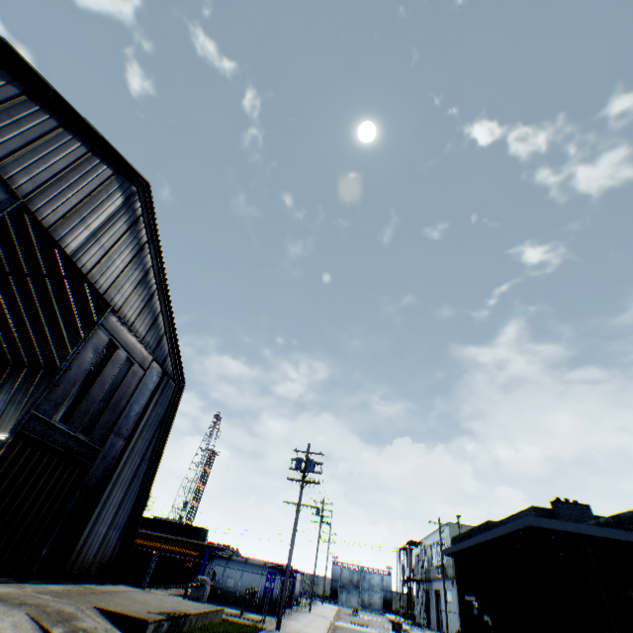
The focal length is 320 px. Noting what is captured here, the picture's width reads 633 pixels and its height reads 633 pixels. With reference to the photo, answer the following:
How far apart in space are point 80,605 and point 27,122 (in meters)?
16.7

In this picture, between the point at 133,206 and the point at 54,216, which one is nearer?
the point at 54,216

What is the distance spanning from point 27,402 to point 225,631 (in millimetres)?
20891

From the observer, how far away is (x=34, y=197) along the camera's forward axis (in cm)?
1188

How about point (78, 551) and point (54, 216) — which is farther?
point (78, 551)

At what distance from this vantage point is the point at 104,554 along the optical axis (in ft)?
54.2

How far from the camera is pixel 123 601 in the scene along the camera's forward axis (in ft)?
40.9

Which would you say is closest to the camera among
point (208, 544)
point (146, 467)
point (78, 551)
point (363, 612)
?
point (78, 551)

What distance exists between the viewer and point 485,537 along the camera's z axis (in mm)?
17953

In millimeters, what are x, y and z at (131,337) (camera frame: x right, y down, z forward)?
(-9998, 1146, 17062)

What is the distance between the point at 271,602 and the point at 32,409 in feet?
74.8

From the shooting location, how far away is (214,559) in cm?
2584

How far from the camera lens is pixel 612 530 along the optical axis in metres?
13.2

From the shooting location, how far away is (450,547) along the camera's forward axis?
2405 cm

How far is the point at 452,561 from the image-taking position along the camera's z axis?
34.7 meters

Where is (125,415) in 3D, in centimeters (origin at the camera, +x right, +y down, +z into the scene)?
(-1043, 542, 1725)

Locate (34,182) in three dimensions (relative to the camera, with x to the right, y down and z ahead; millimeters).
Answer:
(-10567, -5015, 11844)

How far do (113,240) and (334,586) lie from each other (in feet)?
238

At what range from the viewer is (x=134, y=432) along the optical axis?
17.8 m

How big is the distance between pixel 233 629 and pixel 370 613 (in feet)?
158

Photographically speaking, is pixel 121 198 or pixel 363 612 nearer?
pixel 121 198

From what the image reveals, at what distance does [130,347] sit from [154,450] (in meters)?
7.28

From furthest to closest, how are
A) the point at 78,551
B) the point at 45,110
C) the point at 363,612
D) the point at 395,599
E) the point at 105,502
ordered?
the point at 395,599 > the point at 363,612 > the point at 105,502 > the point at 78,551 > the point at 45,110
